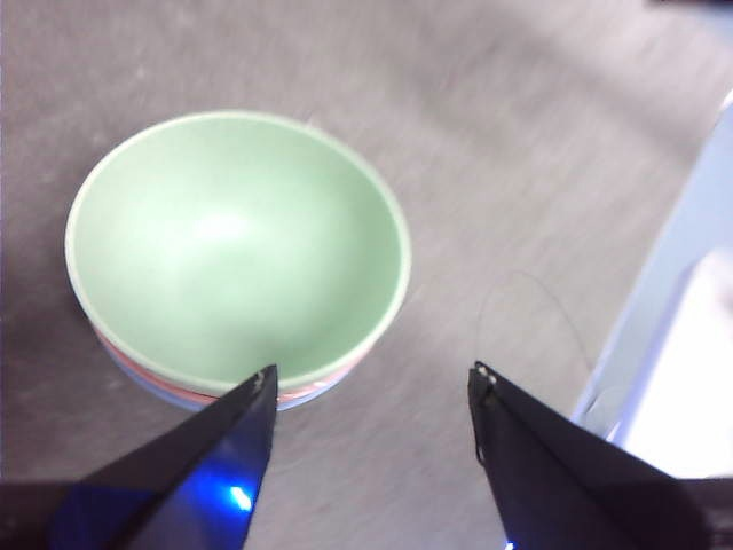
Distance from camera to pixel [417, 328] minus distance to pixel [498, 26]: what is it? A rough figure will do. -180 millimeters
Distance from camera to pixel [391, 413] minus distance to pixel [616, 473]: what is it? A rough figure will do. 260 millimeters
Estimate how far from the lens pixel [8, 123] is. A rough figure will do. 353 millimeters
